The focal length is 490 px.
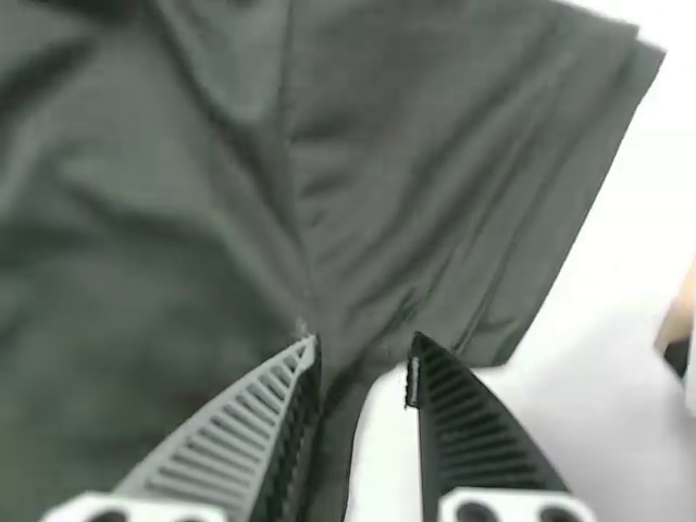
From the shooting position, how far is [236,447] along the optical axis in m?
0.089

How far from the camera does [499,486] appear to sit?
0.267ft

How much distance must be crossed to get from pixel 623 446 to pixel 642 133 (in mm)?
109

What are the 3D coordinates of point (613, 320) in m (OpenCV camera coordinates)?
(0.090, 0.020, 0.168)

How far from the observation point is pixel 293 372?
0.372 feet

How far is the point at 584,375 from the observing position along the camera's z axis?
0.566ft

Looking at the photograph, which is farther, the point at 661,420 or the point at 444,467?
the point at 661,420

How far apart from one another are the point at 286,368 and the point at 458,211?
7.7 centimetres

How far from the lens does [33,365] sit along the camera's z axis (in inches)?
6.62

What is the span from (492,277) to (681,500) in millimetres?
112

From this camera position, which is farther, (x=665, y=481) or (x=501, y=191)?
(x=665, y=481)

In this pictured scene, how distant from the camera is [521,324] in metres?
0.171

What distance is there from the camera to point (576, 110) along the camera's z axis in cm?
15.6

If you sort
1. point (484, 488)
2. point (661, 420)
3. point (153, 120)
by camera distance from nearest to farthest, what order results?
1. point (484, 488)
2. point (153, 120)
3. point (661, 420)

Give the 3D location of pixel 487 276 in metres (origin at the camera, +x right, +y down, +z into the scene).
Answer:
(0.045, 0.005, 0.159)

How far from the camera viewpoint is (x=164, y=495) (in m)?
0.077

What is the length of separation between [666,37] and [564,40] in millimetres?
32
